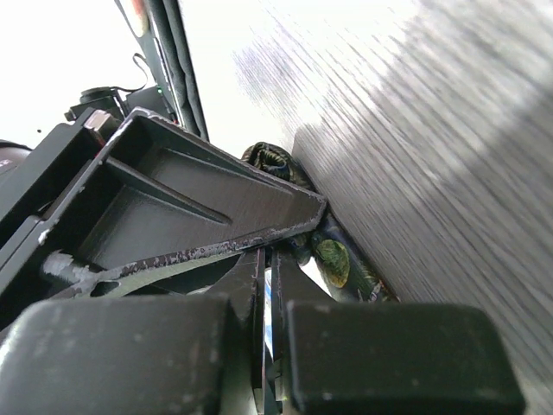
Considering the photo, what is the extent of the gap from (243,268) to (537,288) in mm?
73

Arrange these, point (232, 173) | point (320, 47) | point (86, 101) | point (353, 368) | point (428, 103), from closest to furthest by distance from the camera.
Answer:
point (353, 368) < point (428, 103) < point (320, 47) < point (232, 173) < point (86, 101)

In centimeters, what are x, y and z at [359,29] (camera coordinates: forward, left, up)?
(7.6, -1.8, 4.0)

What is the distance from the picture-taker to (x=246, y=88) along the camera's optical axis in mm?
170

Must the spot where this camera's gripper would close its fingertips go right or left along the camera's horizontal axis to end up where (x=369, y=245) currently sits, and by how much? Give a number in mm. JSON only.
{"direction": "right", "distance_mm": 34}

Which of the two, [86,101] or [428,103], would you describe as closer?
[428,103]

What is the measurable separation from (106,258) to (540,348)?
0.129m

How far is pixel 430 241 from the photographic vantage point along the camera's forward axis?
0.273 ft

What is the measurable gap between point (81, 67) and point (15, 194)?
72.4 cm

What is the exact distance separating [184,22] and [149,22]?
17.2cm

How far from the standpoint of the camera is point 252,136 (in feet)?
0.637

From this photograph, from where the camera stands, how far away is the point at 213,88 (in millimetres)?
241

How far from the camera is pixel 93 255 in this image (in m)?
0.125

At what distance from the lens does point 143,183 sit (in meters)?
0.133

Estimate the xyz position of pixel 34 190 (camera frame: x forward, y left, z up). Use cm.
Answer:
(12.2, 8.9, 0.6)

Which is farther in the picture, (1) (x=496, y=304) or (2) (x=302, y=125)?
(2) (x=302, y=125)

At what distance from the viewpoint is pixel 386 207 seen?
3.76 inches

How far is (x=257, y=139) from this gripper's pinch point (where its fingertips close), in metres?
0.067

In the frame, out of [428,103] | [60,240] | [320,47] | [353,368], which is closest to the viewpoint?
[353,368]

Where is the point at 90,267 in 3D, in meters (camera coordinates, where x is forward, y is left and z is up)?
(0.118, 0.066, -0.021)

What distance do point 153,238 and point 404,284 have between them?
9.1 cm

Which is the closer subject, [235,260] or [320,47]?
[320,47]

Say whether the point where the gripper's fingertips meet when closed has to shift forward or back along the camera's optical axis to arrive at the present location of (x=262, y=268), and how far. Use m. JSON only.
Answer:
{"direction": "back", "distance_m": 0.039}

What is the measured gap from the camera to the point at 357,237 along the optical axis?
0.121 metres

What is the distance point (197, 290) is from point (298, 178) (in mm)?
64

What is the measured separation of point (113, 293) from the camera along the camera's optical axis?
12.3 cm

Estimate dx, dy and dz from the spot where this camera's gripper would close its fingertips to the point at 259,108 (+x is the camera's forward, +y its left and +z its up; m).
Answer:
(0.015, 0.006, 0.066)
